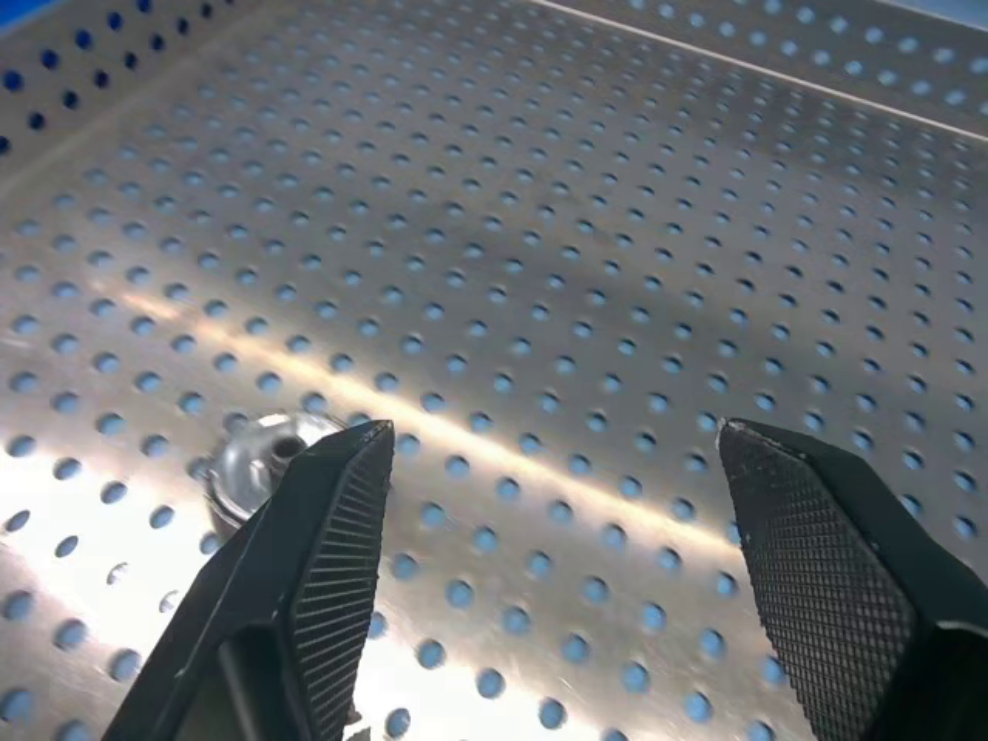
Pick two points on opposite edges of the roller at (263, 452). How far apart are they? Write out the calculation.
True span: about 4.3 cm
Edge pixels: (209, 504), (305, 413)
Apparent span = sqrt((305 - 209)^2 + (504 - 413)^2) = 132 px
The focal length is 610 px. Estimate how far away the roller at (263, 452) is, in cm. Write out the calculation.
Distance from the camera = focal length * true span / apparent span = 610 * 4.3 / 132 = 19.9 cm
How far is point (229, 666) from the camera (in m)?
0.057
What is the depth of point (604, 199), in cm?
30.5
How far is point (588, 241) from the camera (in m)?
0.287
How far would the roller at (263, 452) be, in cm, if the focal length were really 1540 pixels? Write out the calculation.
Distance from the camera = focal length * true span / apparent span = 1540 * 4.3 / 132 = 50.2 cm
